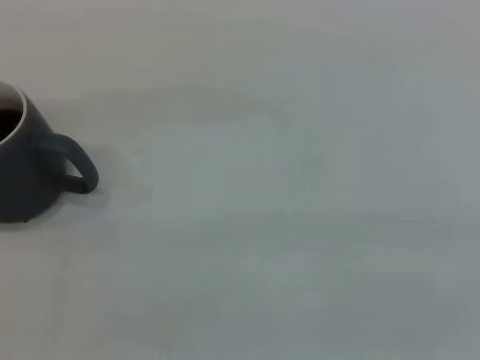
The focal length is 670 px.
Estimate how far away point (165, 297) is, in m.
0.524
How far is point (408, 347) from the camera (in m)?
0.504
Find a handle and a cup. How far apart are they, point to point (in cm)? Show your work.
Handle: pixel (55, 143), depth ≈ 51.8 cm
Cup: pixel (3, 157), depth ≈ 50.0 cm
Difference in the image plane ≈ 3.5 cm
Depth difference = 51.8 - 50.0 = 1.8 cm
Straight-line distance = √(difference in the image plane² + depth difference²) = √(3.5² + 1.8²) = 3.9 cm
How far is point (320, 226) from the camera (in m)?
0.556
